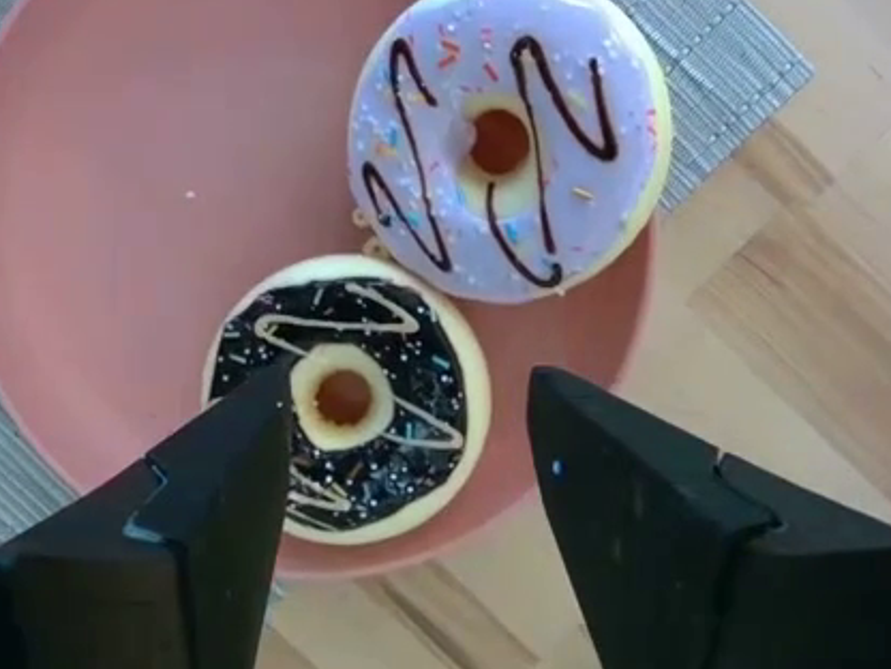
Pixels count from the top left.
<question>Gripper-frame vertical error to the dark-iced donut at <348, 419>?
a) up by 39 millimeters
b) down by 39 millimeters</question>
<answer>b) down by 39 millimeters</answer>
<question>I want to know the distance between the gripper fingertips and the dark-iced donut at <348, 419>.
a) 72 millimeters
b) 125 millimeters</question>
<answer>a) 72 millimeters</answer>
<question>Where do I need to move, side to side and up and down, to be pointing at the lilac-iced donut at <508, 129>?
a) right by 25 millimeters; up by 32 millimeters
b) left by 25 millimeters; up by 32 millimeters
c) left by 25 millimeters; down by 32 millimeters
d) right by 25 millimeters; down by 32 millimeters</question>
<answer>a) right by 25 millimeters; up by 32 millimeters</answer>
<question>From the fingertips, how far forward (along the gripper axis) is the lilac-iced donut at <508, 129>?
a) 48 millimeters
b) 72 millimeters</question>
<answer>b) 72 millimeters</answer>
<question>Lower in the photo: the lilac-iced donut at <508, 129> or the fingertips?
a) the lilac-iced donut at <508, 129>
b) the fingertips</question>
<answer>b) the fingertips</answer>
